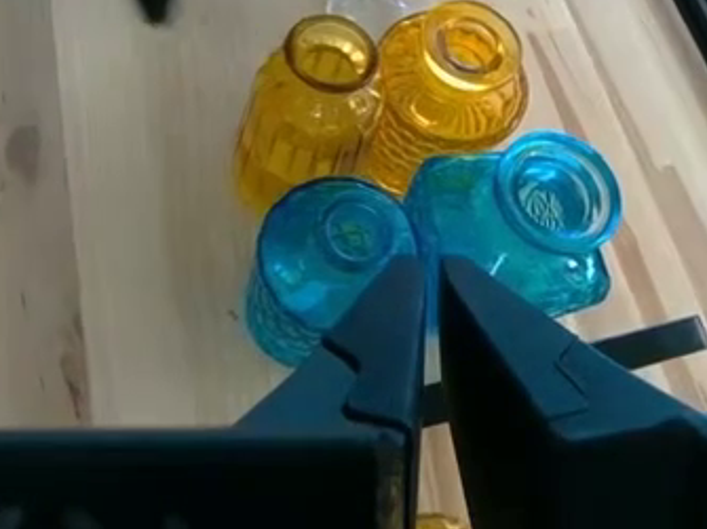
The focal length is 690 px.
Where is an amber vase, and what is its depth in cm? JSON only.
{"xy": [311, 112], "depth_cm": 28.2}
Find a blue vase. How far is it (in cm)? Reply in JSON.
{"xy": [336, 230], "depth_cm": 24.5}
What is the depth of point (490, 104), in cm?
29.6
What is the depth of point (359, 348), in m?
0.073
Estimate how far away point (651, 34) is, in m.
0.520
